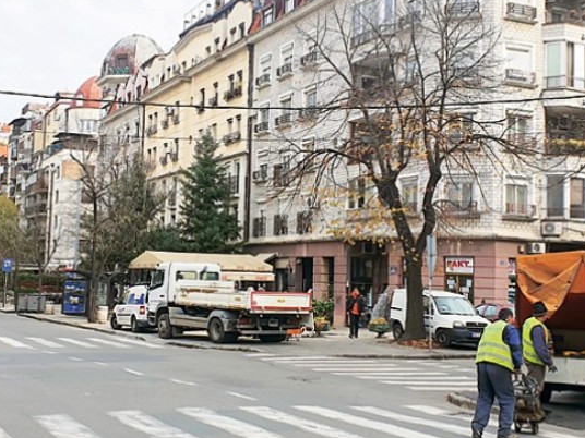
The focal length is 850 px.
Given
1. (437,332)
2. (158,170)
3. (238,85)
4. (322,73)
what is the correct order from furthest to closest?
(158,170) → (238,85) → (322,73) → (437,332)

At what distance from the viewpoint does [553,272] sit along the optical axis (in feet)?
45.5

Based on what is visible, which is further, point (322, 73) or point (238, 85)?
point (238, 85)

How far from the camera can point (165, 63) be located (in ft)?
213

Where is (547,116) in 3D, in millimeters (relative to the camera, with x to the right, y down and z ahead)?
(11254, -4555, 37701)

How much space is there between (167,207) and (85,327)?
26267 millimetres

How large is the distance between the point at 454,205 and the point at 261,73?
2174 centimetres

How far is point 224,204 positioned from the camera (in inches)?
2019

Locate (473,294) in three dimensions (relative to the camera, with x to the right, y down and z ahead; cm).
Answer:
(780, 328, 3688)

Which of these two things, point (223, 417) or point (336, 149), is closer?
point (223, 417)

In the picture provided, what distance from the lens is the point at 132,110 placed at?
72.1m

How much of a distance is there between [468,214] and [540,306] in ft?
81.2

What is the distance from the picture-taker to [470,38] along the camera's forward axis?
3366 centimetres

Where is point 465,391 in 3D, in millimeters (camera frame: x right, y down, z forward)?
(3115, 3115, 15376)

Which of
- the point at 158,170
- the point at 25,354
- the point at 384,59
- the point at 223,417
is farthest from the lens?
the point at 158,170

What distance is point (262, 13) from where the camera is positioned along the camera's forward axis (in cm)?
5258

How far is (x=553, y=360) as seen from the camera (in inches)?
539

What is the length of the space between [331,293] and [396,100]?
20.3m

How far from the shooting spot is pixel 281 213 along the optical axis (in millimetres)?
48777

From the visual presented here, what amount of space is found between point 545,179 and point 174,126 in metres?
32.1

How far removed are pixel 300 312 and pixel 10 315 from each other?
26.9 meters

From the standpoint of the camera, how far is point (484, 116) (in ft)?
119

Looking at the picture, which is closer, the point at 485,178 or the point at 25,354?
the point at 25,354
